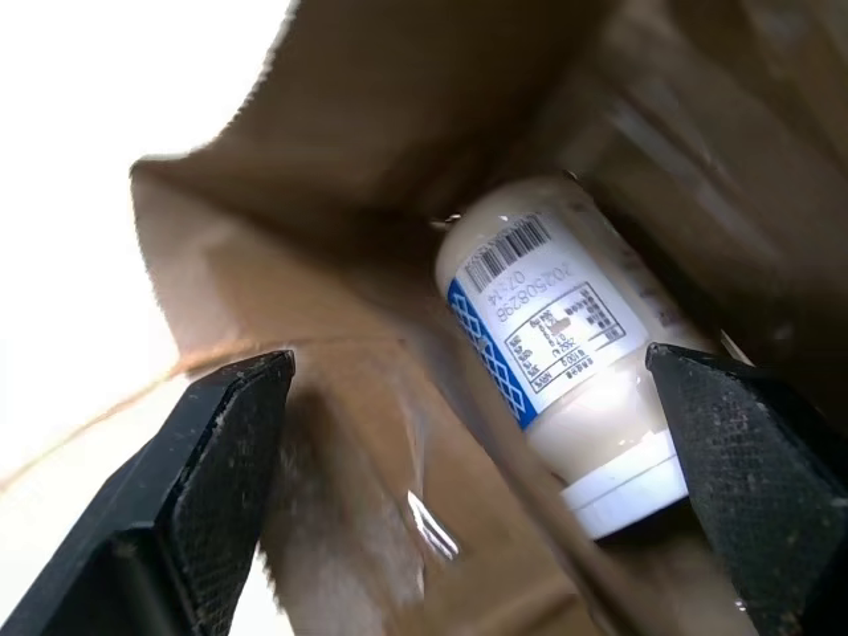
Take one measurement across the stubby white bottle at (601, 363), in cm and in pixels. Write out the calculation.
True size ≈ 8.2 cm
Edges: (494, 191), (684, 496)
Size in pixels = sqrt((684 - 494)^2 + (496 - 191)^2) = 359 px
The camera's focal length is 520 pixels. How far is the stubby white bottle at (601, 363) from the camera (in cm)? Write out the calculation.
Depth = focal length * true size / size in pixels = 520 * 8.2 / 359 = 11.9 cm
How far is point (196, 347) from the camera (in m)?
0.097
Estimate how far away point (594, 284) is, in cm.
11.9
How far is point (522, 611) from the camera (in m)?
0.081
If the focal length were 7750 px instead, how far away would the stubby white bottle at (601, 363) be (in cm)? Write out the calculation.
Depth = focal length * true size / size in pixels = 7750 * 8.2 / 359 = 177.0 cm
